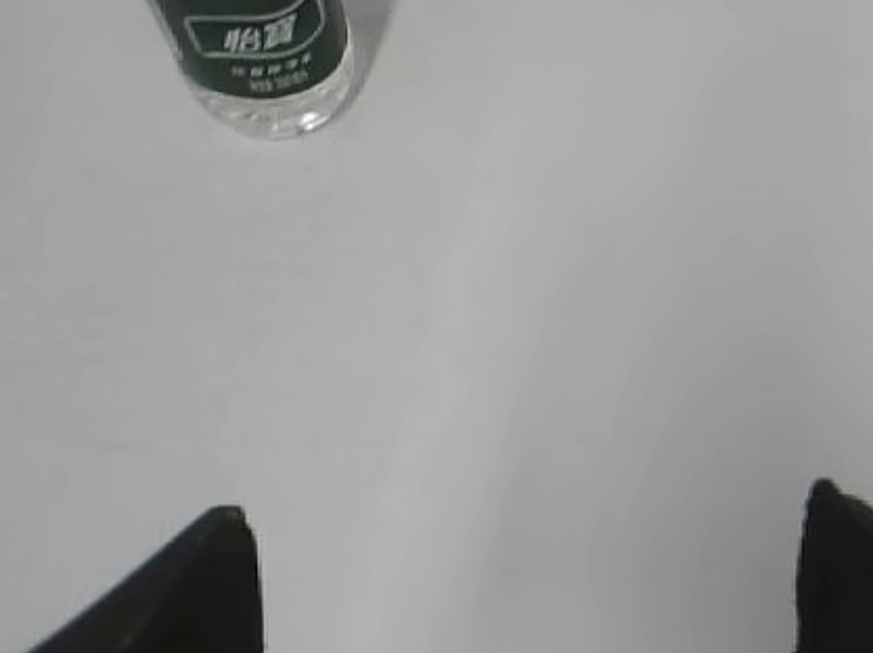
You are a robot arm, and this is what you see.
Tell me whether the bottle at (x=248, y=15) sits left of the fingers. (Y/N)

Y.

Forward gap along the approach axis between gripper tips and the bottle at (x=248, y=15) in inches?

About 9.0 inches, forward only.

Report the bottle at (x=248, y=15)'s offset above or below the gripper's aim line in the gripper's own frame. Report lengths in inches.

1.3 inches up in the wrist view.

